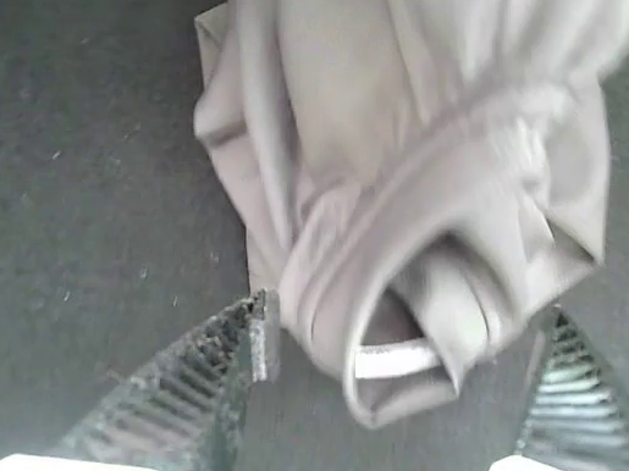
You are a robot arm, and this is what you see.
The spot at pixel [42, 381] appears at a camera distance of 0.213 m.
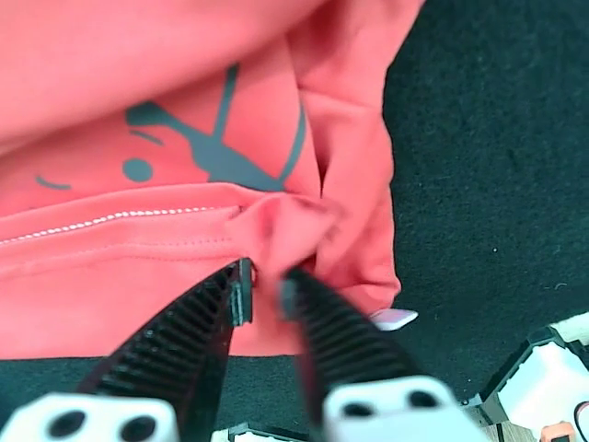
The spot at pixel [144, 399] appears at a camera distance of 0.079 m.
